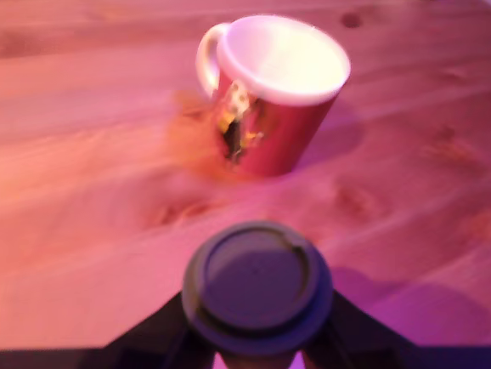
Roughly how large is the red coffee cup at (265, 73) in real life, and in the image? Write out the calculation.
True span ≈ 10.2 cm
Edges: (220, 150), (296, 21)
Span in pixels = √((296 - 220)² + (150 - 21)²) = 150 px
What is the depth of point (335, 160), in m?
0.31
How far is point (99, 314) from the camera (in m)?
0.20
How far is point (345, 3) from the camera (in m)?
0.50
